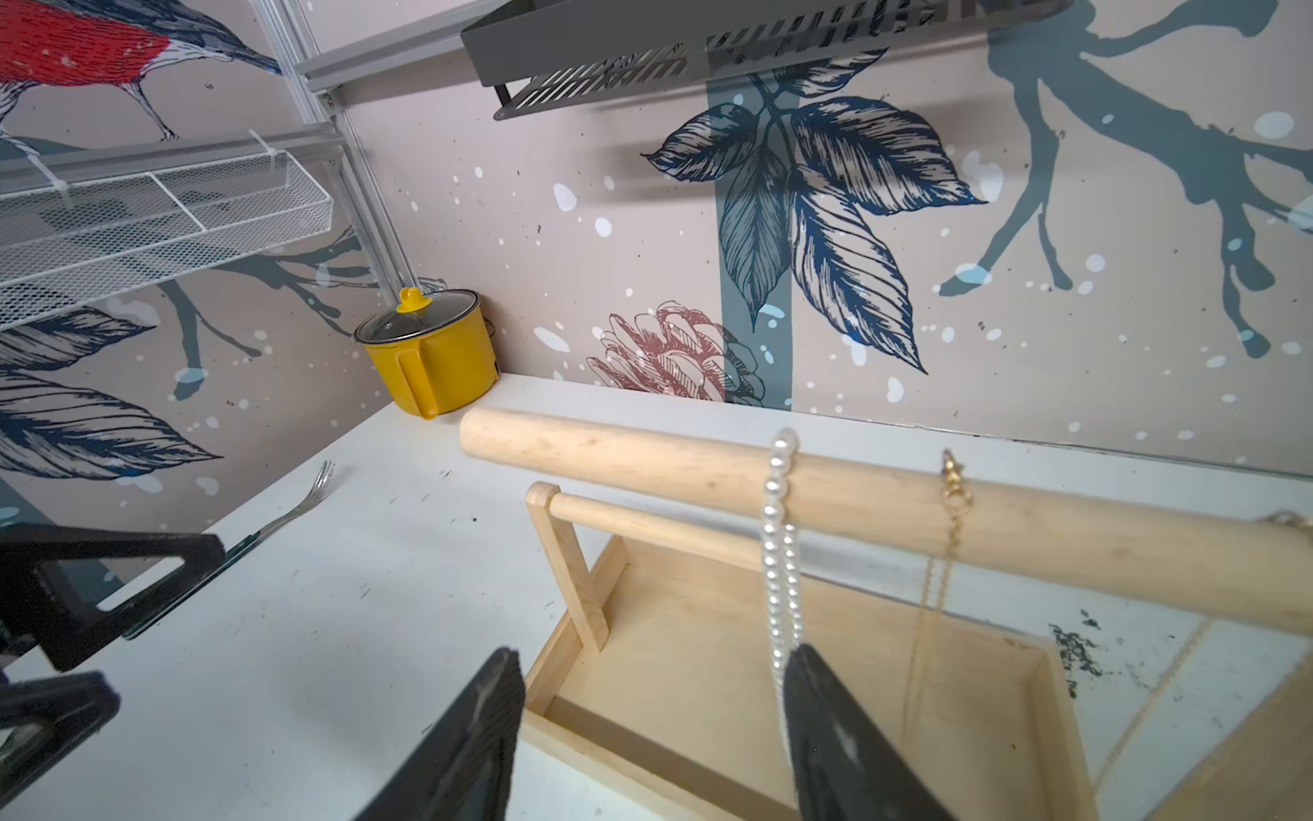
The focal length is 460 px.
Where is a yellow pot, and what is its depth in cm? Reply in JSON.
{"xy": [426, 343], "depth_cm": 60.1}
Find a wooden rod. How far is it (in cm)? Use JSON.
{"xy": [859, 503], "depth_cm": 10.9}
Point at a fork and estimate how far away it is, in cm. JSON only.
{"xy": [316, 494], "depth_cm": 55.9}
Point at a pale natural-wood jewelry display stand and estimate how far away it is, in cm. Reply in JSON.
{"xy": [650, 705], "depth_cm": 31.3}
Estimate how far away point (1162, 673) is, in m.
0.286
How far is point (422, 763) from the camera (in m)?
0.065
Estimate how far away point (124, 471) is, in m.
0.526
